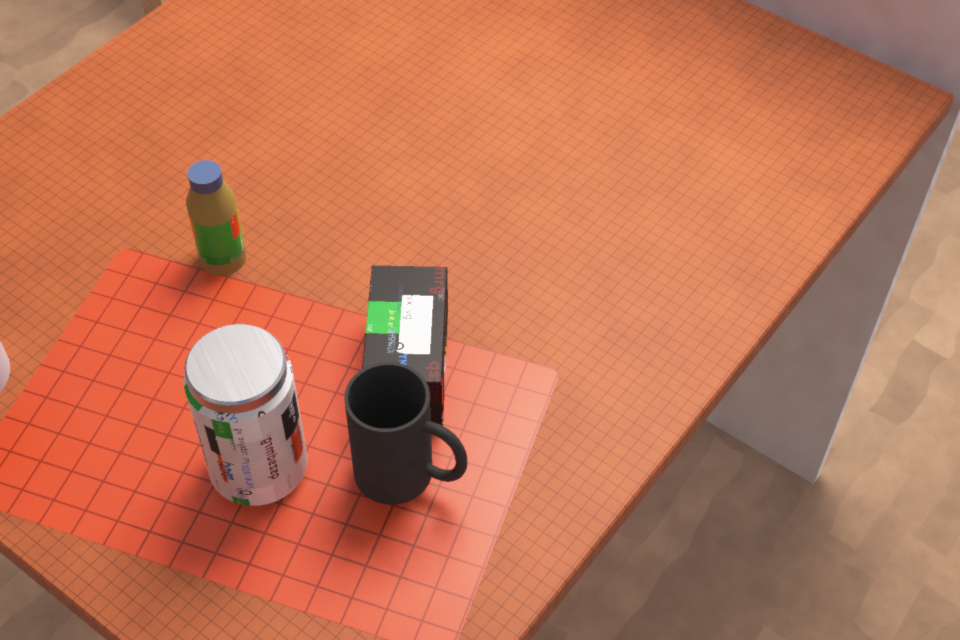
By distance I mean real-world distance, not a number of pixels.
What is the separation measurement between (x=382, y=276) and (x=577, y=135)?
32.5 centimetres

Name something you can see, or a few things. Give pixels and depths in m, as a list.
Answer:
- mug [398, 450]: 1.055 m
- bottle [214, 220]: 1.213 m

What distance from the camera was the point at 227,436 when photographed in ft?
3.376

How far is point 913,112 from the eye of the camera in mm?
1421

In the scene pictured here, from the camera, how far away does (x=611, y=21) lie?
151.0 centimetres

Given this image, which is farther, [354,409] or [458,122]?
[458,122]

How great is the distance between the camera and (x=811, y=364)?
6.159ft

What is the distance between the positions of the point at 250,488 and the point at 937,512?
129.9 centimetres

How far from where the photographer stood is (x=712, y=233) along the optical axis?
4.303 feet

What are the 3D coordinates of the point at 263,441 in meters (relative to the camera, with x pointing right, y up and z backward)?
(-0.169, -0.095, -1.042)

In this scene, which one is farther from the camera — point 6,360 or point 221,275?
point 221,275

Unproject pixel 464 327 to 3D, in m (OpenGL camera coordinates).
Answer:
(-0.014, -0.007, -1.237)

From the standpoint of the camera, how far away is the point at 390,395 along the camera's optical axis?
110.6cm

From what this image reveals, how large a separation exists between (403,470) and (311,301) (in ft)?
0.796

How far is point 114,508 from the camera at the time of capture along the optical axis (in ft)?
3.658

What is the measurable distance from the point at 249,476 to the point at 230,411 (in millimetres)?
88

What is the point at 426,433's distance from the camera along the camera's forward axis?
3.510 ft

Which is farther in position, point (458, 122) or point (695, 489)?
point (695, 489)
